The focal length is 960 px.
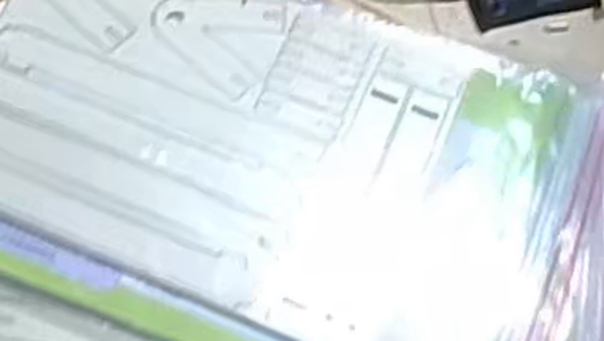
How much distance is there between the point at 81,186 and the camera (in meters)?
0.350

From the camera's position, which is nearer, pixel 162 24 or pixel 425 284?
pixel 425 284

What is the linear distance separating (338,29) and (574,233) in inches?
4.72

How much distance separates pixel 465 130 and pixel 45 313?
17.0 centimetres

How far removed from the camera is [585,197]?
37.5 cm

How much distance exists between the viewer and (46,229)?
344mm

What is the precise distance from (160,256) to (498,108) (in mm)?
142

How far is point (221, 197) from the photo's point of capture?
1.152 feet

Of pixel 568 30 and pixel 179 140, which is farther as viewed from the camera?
pixel 568 30

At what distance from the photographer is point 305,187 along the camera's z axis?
35.6 cm

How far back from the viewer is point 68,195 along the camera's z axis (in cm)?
34.8

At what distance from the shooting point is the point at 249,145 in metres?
0.361

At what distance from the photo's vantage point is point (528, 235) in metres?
0.361

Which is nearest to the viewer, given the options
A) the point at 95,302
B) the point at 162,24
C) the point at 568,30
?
the point at 95,302

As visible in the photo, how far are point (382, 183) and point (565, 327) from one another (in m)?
0.084

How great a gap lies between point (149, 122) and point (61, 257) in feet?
0.200

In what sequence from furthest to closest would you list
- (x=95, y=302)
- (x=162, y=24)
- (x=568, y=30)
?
(x=568, y=30) > (x=162, y=24) > (x=95, y=302)

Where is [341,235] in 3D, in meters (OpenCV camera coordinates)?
(0.014, 0.024, 0.349)

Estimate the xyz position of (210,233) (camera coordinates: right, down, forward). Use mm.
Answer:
(-33, 23, 345)

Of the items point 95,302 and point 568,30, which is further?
point 568,30

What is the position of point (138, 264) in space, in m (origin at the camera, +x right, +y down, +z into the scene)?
(-0.059, 0.034, 0.340)

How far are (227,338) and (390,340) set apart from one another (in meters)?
0.057

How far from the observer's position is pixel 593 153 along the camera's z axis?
0.384 meters
